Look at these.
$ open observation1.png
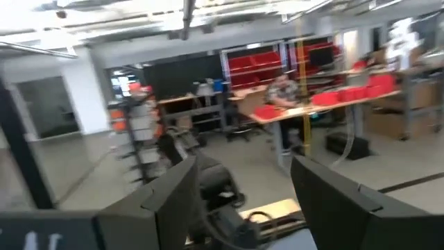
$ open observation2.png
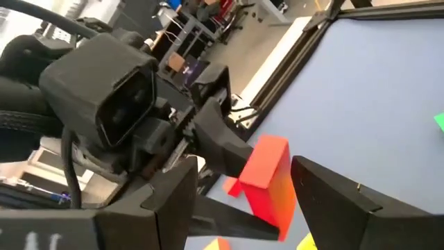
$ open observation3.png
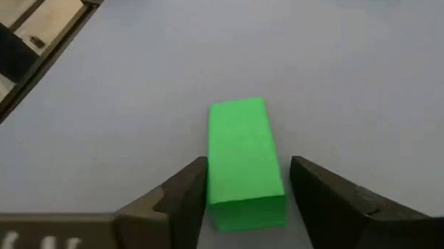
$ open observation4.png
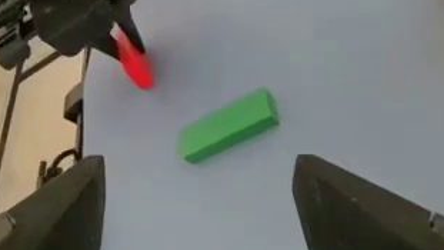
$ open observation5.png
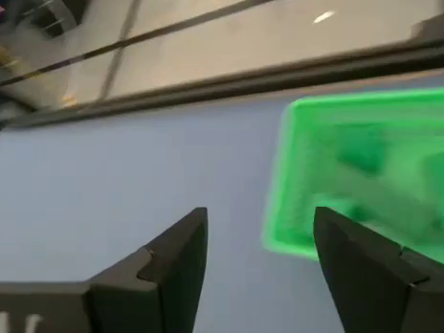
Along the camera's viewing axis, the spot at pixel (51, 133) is 0.53 metres out.
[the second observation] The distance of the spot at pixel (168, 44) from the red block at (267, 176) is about 3.97 metres.
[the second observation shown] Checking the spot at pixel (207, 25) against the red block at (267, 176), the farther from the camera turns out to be the spot at pixel (207, 25).
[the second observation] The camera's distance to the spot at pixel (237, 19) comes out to 3.75 metres.
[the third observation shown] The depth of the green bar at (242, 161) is 0.10 metres.
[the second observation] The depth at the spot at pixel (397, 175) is 0.28 metres.
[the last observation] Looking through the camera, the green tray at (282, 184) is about 0.21 metres away.
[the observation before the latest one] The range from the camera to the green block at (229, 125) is 0.33 metres.
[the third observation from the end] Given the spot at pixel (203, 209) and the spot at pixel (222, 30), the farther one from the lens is the spot at pixel (222, 30).
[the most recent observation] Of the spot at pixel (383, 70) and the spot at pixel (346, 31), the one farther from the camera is the spot at pixel (346, 31).
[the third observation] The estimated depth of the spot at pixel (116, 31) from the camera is 0.17 metres.
